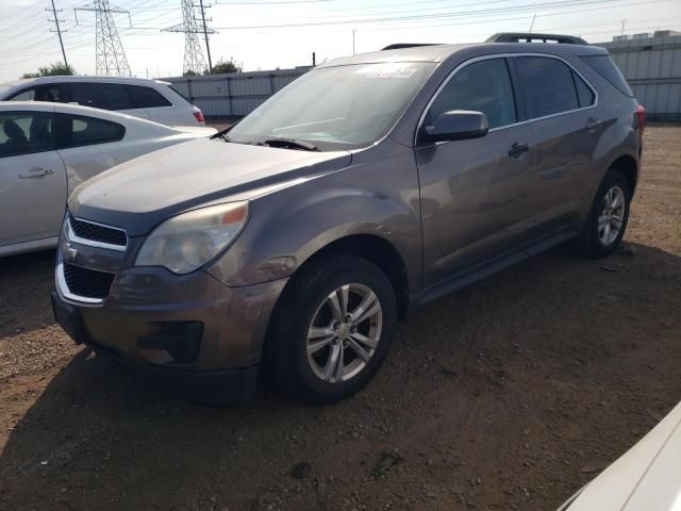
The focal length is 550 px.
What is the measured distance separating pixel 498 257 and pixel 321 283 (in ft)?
5.28

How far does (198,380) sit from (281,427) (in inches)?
21.2

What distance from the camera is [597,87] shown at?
4500mm

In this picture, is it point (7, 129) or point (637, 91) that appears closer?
point (7, 129)

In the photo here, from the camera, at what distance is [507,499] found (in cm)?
225

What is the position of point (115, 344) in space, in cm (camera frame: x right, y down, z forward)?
(-103, 41, 252)

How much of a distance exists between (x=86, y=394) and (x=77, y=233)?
3.03 ft

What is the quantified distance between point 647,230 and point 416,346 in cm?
364

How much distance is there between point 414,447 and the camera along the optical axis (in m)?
2.57

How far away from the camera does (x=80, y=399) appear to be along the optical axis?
119 inches

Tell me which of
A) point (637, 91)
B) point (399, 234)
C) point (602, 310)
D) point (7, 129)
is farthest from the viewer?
point (637, 91)

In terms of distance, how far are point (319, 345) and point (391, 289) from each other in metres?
0.53

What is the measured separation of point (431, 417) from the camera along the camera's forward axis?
2787 mm

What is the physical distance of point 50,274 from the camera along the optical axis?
4988 millimetres

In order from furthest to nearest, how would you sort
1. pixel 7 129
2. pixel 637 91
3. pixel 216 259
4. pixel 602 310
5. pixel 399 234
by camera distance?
pixel 637 91 → pixel 7 129 → pixel 602 310 → pixel 399 234 → pixel 216 259

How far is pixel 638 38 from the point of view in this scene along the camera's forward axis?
18516 mm

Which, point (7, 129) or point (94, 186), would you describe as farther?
point (7, 129)

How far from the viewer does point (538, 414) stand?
2.77 m

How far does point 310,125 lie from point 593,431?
2301 millimetres

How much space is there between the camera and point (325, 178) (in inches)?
107

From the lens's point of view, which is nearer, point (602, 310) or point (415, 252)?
point (415, 252)

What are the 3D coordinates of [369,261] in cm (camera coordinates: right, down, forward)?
(16, 3, 298)

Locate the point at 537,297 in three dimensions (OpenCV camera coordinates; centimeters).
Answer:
(150, 32, 418)
